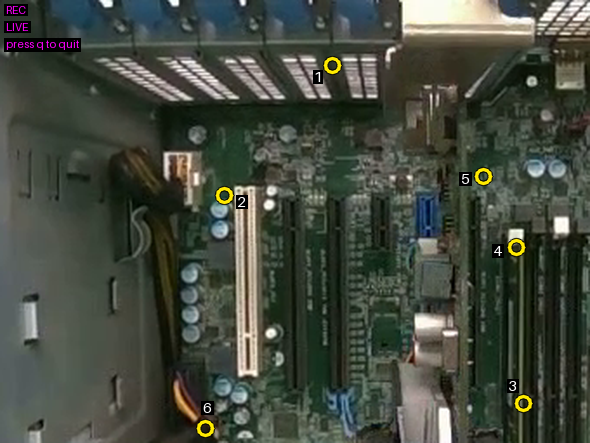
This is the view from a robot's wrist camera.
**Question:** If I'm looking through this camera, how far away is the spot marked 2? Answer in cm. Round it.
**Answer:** 32 centimetres

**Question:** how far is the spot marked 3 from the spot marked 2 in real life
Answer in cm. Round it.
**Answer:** 17 centimetres

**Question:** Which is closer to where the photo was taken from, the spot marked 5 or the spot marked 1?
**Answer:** The spot marked 1

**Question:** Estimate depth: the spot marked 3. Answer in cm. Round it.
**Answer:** 30 centimetres

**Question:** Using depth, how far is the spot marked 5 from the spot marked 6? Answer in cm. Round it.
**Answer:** 16 centimetres

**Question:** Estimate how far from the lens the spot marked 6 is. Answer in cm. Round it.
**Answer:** 28 centimetres

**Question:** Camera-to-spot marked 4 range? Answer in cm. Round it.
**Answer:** 29 centimetres

